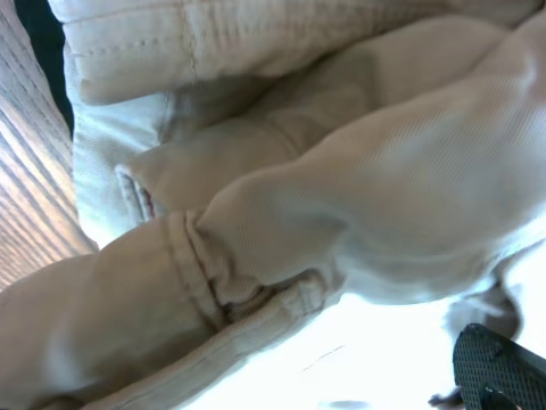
the spot at (538,390) depth (mm) = 65
camera range to the spot at (498,338) (mm) = 78
closer one (the spot at (29,180), the spot at (489,374)) = spot at (489,374)
the spot at (493,366)/the spot at (1,218) farther from lens = spot at (1,218)
the spot at (489,383) camera depth (mm) = 79
the spot at (493,366) / the spot at (489,374) distance (mm) = 3
line length the spot at (489,383) to the spot at (498,338) (mm) = 10
